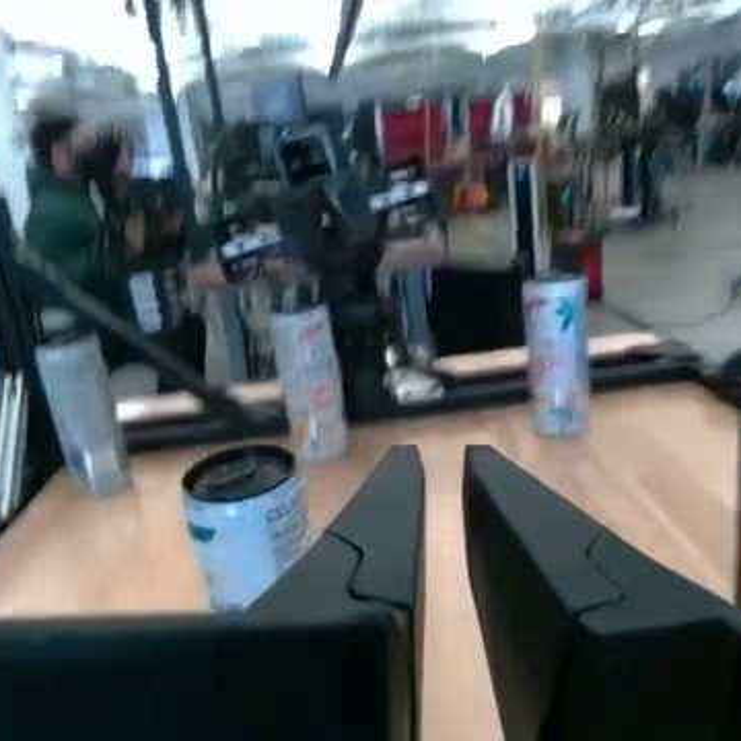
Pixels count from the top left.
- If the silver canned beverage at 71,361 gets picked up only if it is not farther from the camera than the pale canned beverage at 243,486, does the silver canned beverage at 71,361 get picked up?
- no
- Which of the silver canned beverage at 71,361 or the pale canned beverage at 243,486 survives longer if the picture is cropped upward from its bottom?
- the silver canned beverage
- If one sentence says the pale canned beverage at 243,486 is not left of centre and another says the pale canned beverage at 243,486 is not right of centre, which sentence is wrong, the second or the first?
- the first
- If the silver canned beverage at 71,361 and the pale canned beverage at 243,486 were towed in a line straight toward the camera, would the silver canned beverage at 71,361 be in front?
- no
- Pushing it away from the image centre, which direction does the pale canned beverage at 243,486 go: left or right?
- left
